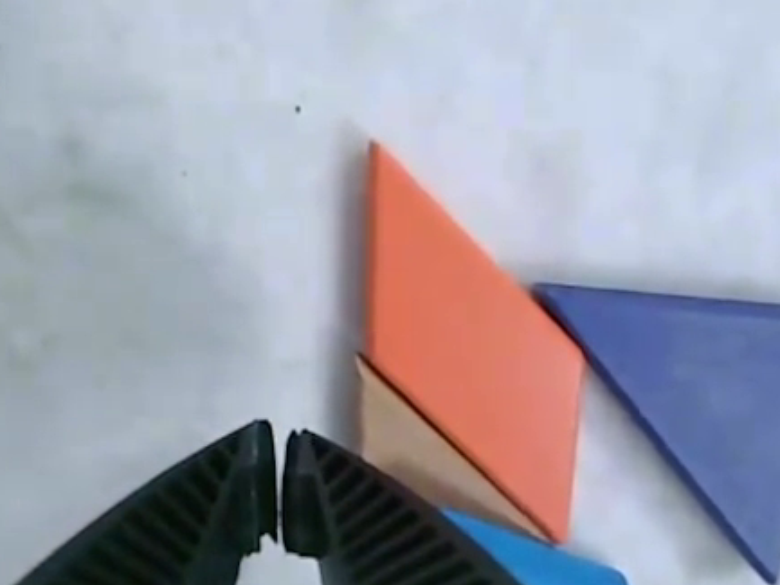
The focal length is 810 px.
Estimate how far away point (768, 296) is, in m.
0.132
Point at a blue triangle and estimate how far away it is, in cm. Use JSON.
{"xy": [723, 380], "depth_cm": 12.9}
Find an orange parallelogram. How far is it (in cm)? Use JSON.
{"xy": [460, 339], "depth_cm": 12.9}
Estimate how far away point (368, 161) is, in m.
0.128
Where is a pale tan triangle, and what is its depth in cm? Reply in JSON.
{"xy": [399, 440], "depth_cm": 13.5}
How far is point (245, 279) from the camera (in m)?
0.135
